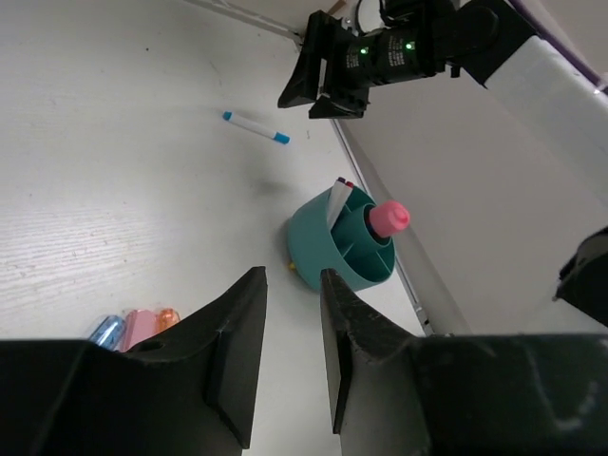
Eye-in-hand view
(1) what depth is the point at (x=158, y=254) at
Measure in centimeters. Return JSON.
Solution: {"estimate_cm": 39.4}
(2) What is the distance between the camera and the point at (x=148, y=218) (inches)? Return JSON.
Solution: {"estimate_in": 15.8}
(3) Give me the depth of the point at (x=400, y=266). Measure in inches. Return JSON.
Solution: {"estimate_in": 30.4}
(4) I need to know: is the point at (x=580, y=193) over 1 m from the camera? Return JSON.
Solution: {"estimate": false}
